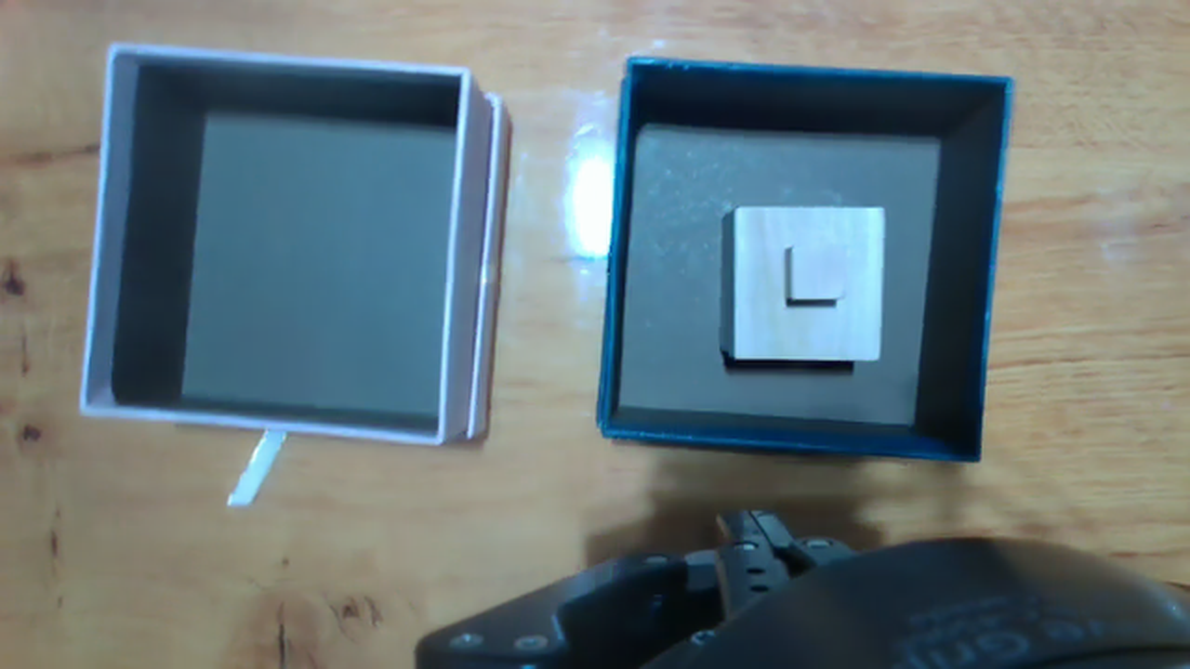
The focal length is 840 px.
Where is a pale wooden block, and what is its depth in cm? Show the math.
Pixel: (804, 251)
Opposite edges: (725, 282), (883, 285)
Size in the image = √((883 - 725)² + (285 - 282)²) = 158 px
Actual size ≈ 6.2 cm
Depth = focal length · actual size / size in the image = 840 · 6.2 / 158 = 33.0 cm
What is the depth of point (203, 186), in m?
0.405
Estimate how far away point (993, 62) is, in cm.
39.4
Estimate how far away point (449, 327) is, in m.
0.327
